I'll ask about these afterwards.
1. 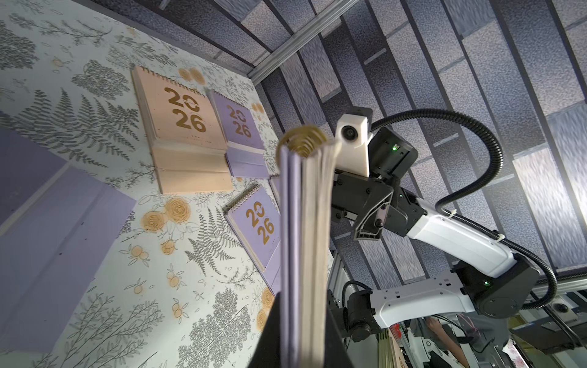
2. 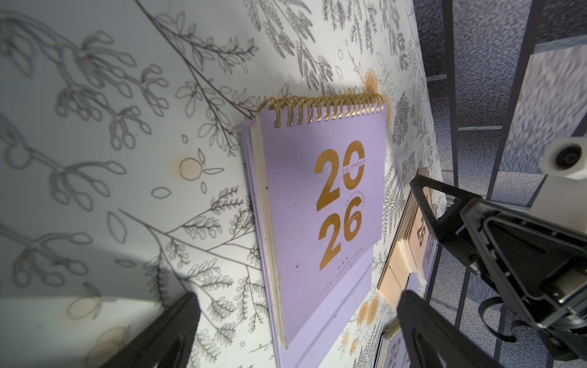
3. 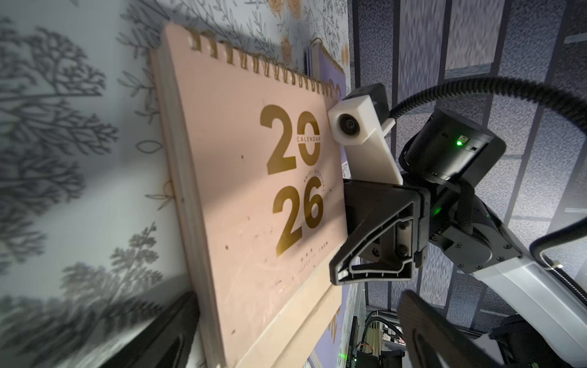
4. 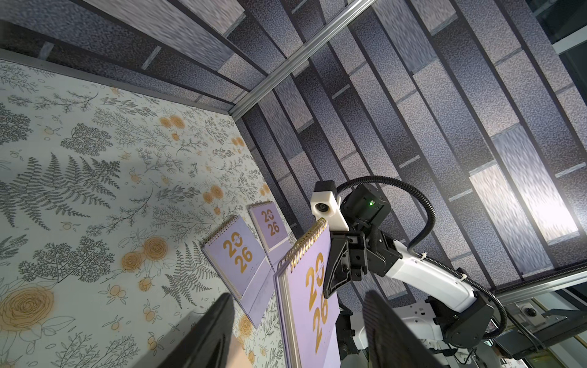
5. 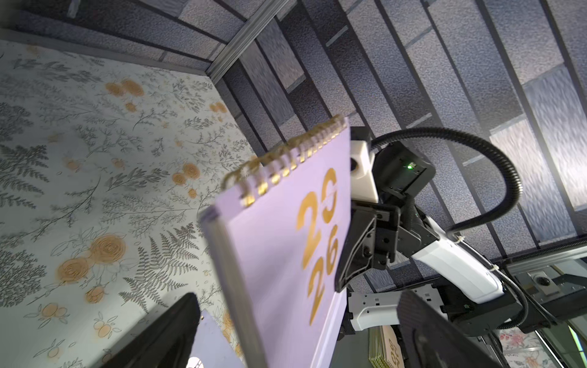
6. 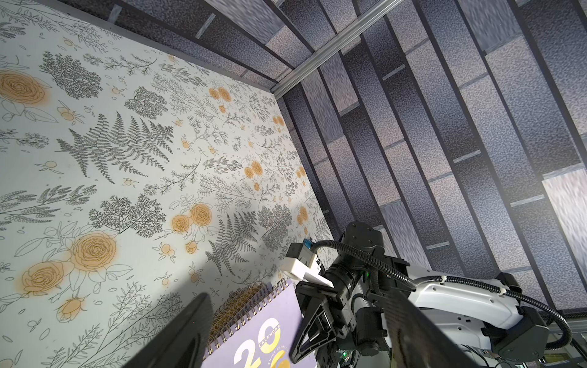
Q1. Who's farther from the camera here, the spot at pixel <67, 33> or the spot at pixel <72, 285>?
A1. Farther: the spot at pixel <67, 33>

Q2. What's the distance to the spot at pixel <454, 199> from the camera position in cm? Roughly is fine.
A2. Roughly 67 cm.

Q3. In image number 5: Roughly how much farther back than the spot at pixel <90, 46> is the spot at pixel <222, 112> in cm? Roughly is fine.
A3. Estimated 25 cm.

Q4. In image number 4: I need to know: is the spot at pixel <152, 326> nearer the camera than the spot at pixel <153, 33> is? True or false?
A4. True

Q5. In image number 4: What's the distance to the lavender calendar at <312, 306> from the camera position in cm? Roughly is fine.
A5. The camera is 19 cm from the lavender calendar at <312, 306>.

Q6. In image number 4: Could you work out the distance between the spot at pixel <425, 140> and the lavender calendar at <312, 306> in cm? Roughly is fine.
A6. roughly 70 cm

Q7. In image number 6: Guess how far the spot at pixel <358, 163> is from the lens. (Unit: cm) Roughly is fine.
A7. The camera is 78 cm from the spot at pixel <358, 163>.

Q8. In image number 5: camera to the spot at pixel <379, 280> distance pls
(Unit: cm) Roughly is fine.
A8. About 82 cm from the camera.

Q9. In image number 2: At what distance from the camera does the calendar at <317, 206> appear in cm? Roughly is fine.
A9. Approximately 14 cm.

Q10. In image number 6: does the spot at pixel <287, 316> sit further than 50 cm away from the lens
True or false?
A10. False

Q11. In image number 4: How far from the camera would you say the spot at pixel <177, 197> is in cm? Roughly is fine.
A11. Looks like 45 cm.

